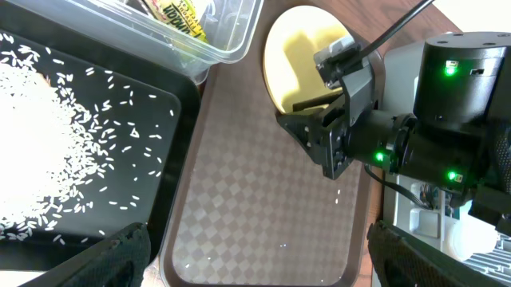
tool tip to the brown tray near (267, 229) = 251 mm
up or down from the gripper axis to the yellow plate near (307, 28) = up
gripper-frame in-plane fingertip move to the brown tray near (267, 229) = right 12 mm and down 174 mm
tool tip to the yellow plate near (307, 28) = 358 mm
